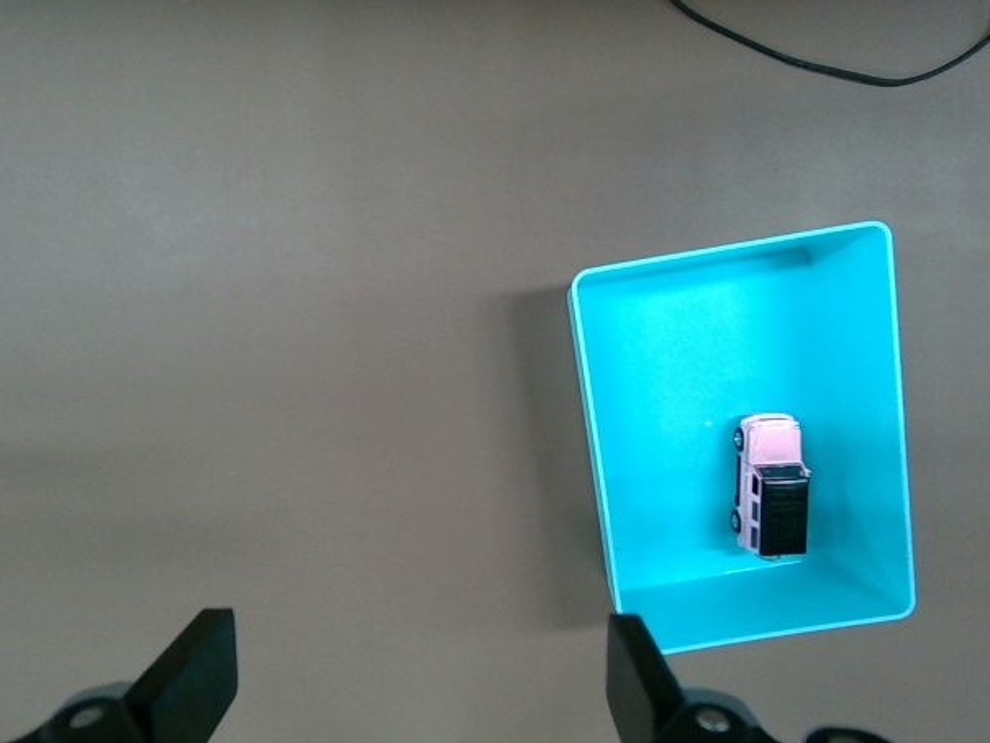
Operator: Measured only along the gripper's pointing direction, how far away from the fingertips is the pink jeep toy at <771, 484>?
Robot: 0.348 m
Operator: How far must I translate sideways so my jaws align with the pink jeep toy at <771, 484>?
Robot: right by 0.262 m
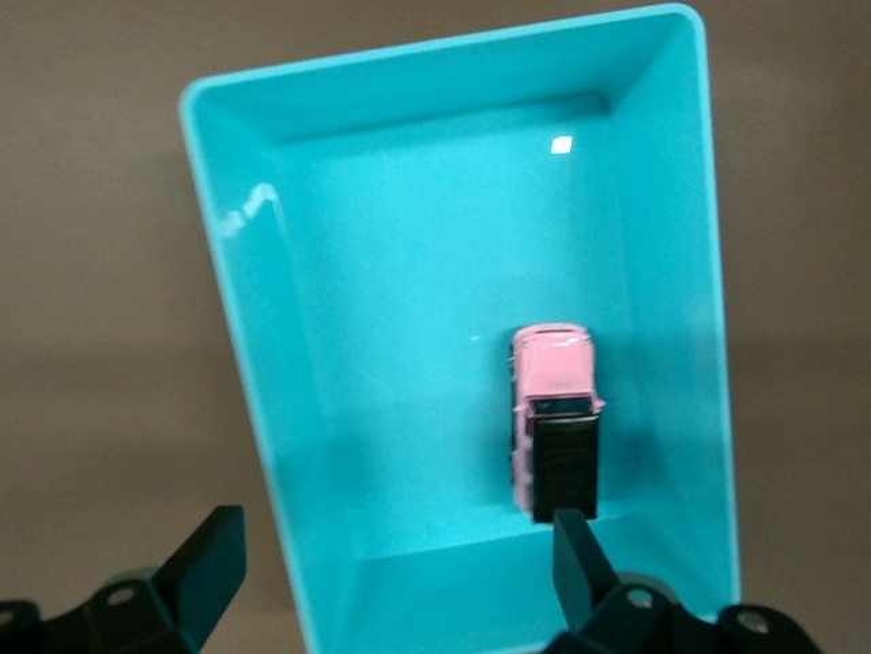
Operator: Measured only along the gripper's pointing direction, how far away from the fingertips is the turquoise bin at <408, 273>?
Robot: 0.157 m
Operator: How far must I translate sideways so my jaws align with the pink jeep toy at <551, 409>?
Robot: right by 0.067 m
